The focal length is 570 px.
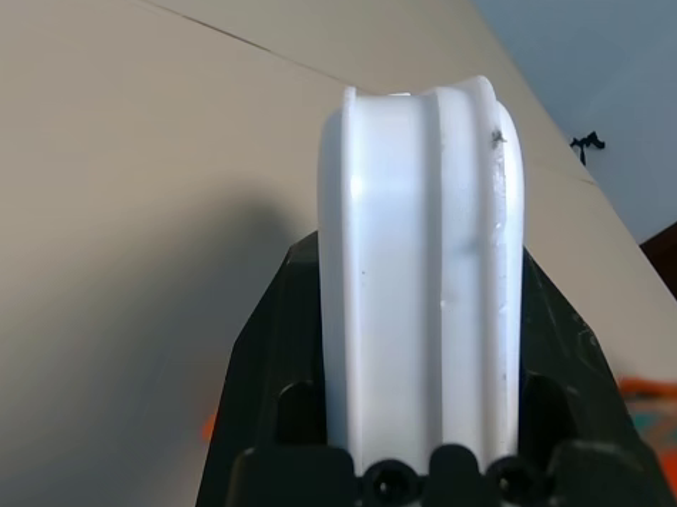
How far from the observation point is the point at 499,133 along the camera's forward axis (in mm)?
74

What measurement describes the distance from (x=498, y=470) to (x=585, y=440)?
12mm

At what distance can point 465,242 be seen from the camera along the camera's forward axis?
0.074 m

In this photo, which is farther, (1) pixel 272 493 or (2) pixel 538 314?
(2) pixel 538 314

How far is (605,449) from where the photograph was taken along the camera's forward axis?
0.213 ft

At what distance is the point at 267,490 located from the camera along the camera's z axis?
0.062 m

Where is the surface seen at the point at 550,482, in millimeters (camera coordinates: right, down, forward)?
(24, 26, 64)

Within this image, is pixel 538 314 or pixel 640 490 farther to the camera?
pixel 538 314

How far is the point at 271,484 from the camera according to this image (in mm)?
63

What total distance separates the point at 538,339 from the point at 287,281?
41mm

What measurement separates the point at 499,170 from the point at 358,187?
1.9cm

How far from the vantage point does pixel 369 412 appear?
0.077 metres

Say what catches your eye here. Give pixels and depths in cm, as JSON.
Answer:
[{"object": "case", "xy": [419, 306], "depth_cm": 7.6}]

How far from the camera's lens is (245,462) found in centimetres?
6.6

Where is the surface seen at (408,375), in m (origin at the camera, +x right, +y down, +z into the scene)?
(0.009, 0.016, 0.076)

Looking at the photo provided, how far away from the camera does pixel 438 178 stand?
74 millimetres
